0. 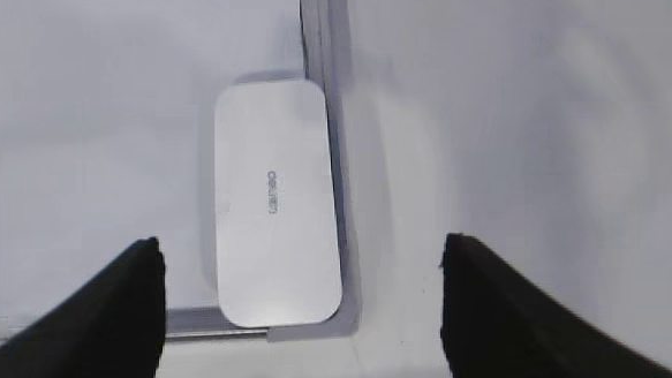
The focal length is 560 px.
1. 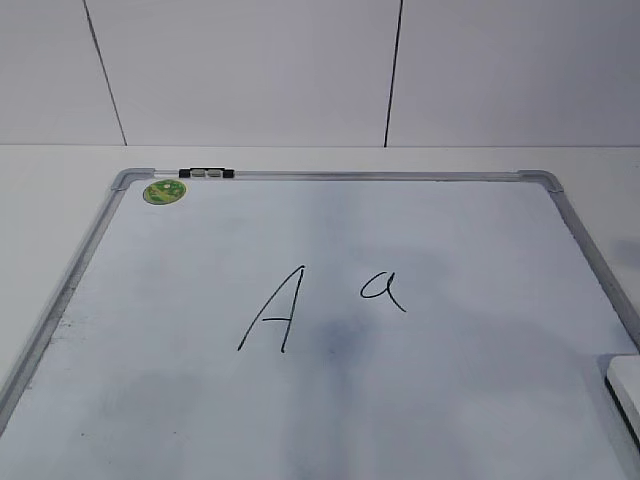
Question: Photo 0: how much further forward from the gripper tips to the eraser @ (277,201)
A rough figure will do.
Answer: Approximately 15 centimeters

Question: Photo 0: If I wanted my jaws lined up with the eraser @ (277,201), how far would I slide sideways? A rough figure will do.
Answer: Left: 1 centimeter

